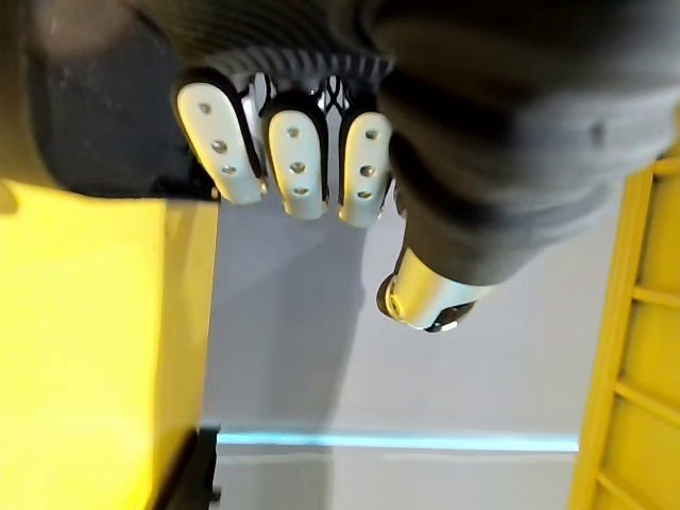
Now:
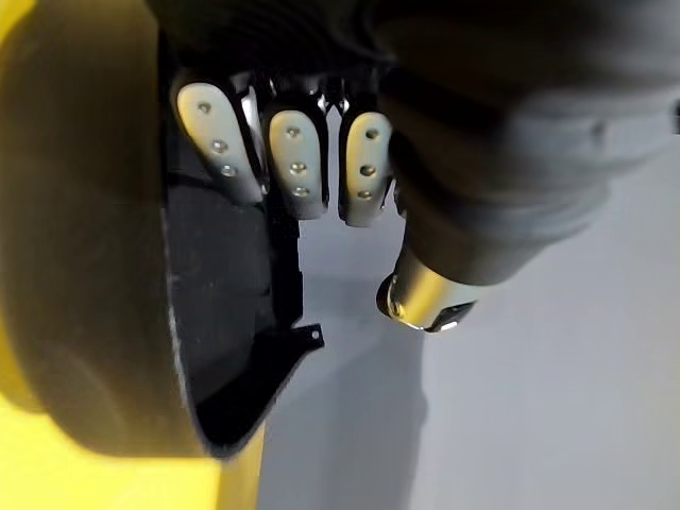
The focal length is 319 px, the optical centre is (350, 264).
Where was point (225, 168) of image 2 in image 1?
on the gripper
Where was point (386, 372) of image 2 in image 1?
[331, 272]
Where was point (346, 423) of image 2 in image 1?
[293, 315]
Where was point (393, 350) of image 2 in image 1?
[339, 252]
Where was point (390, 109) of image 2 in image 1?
on the gripper
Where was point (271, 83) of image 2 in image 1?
on the gripper
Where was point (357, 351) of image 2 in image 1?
[305, 252]
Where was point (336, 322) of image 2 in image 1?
[285, 225]
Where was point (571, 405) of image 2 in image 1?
[486, 302]
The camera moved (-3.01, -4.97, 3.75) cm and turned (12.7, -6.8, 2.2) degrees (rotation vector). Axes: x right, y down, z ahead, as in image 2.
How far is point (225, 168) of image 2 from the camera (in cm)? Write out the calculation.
In image 1: it moves with the camera, so can't triangulate
Depth by eye ≈ 10.3 cm
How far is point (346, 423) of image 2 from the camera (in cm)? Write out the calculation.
In image 1: (293, 315)
Lens distortion: small
Without the rotation = (293, 315) rotated by (-12.7, 6.8, -2.2) degrees = (333, 392)
Disparity in y = 392 - 423 = -31 px
Pixels from centre = 392 - 264 = 128 px
Depth = (focal length × move down - pixels from centre × move ahead) / disparity = (319 × (-4.97) - 128 × 3.75) / (-31) = (-1585.43 - 480) / (-31) = -2065.43 / (-31) = 66.6 cm
